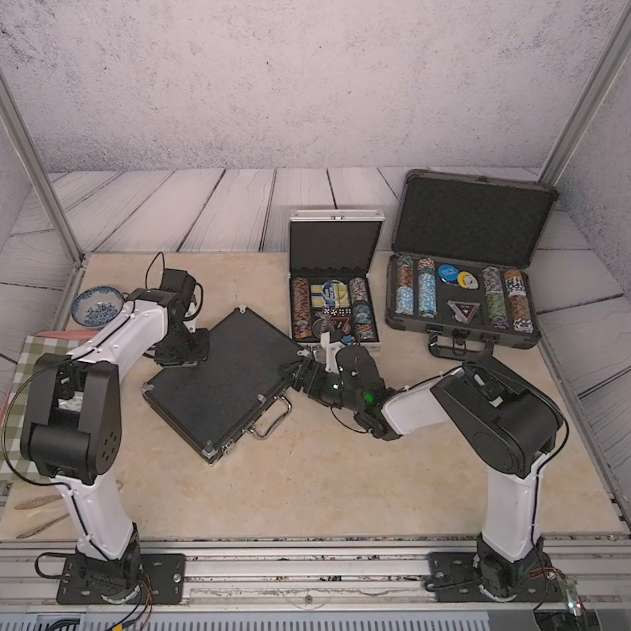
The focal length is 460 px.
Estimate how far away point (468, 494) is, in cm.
83.7
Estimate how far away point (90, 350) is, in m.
0.539
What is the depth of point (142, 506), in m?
0.824
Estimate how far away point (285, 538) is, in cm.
81.1
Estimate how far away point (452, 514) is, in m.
0.814
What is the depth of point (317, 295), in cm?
110.5
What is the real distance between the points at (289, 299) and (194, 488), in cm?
46.4
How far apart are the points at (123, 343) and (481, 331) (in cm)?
79.2
